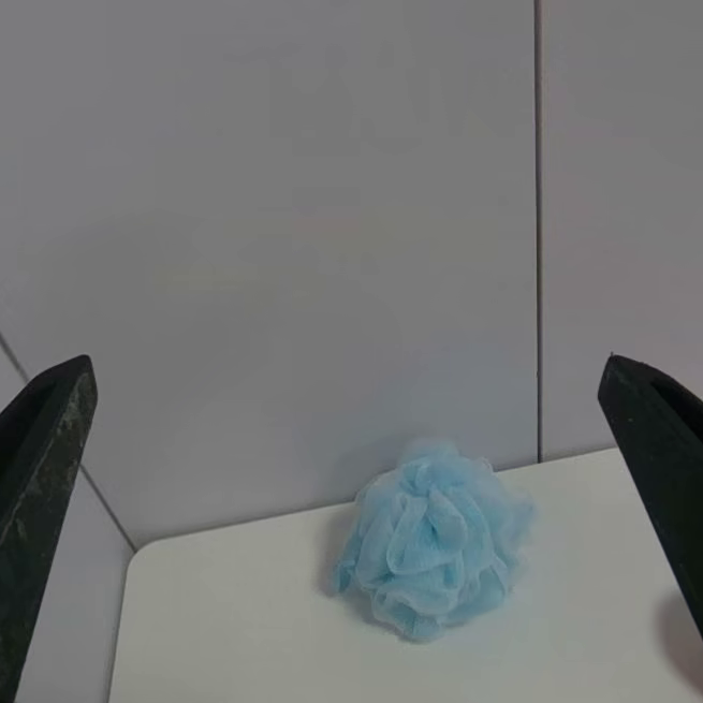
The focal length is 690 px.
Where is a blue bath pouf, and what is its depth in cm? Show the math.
Location: (433, 559)
Edges: (384, 622), (486, 460)
Apparent size = √((486 − 384)² + (622 − 460)²) = 191 px
True size ≈ 14.8 cm
Depth = focal length × true size ÷ apparent size = 690 × 14.8 ÷ 191 = 53.5 cm
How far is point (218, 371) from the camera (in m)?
0.554
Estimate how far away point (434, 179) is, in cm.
45.4
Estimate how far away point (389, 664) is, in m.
0.535
